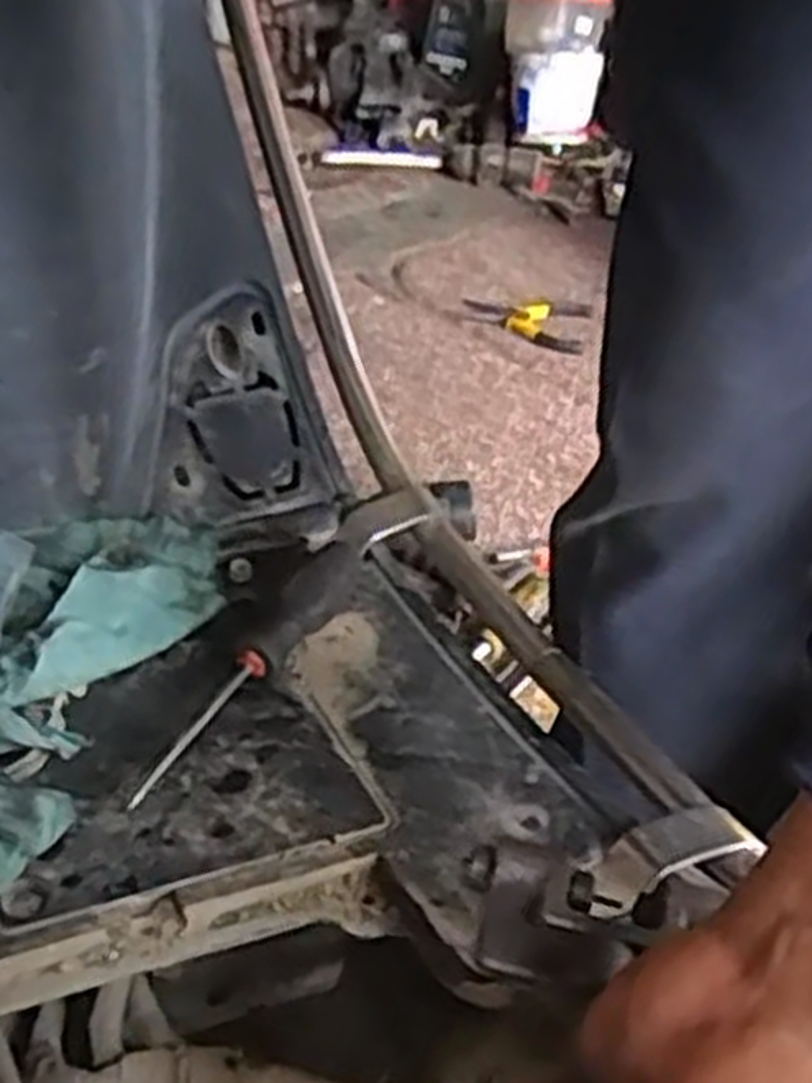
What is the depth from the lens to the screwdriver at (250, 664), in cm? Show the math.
Edges: (362, 557), (127, 801)
Actual span parallel to the image plane ~ 15.2 cm
Apparent span = sqrt((362 - 127)**2 + (801 - 557)**2) = 339 px
Focal length ~ 1220 px
Depth = focal length * actual span / apparent span = 1220 * 15.2 / 339 = 54.7 cm
